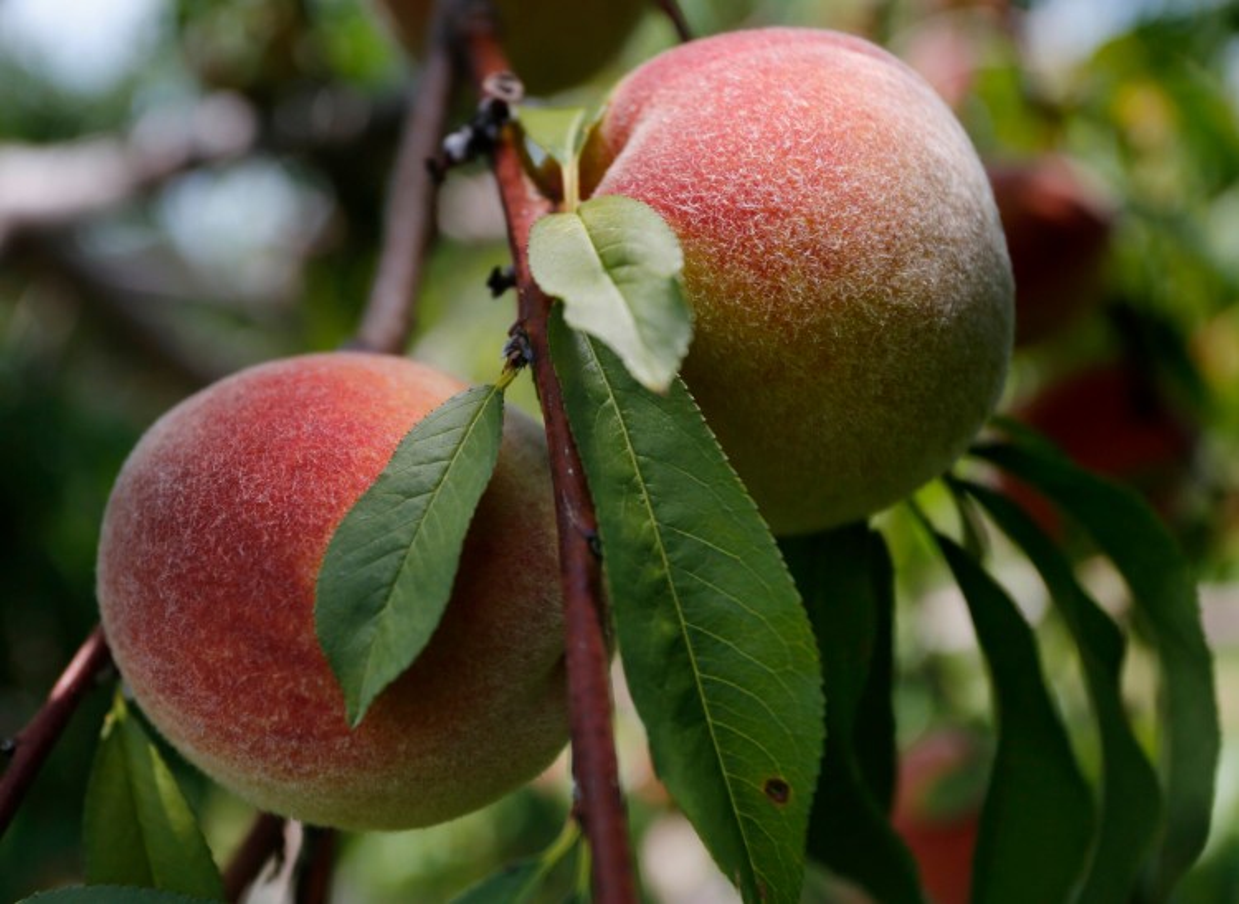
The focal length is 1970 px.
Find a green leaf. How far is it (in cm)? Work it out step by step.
Position in the image: (403, 547)
Opposite edges: (351, 723), (486, 385)
Apparent size = √((486 − 351)² + (723 − 385)²) = 364 px
Physical size ≈ 4.9 cm
Distance = focal length × physical size / apparent size = 1970 × 4.9 / 364 = 26.5 cm
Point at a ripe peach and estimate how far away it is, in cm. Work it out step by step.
Position in the image: (820, 261)
Opposite edges: (731, 33), (909, 490)
Apparent size = √((909 − 731)² + (490 − 33)²) = 490 px
Physical size ≈ 7.4 cm
Distance = focal length × physical size / apparent size = 1970 × 7.4 / 490 = 29.8 cm
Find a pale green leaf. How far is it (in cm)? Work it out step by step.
Position in the image: (618, 281)
Opposite edges: (570, 214), (678, 371)
Apparent size = √((678 − 570)² + (371 − 214)²) = 191 px
Physical size ≈ 2.5 cm
Distance = focal length × physical size / apparent size = 1970 × 2.5 / 191 = 25.8 cm
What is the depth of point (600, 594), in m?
0.261
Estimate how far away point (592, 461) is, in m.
0.267
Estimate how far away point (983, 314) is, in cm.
30.4
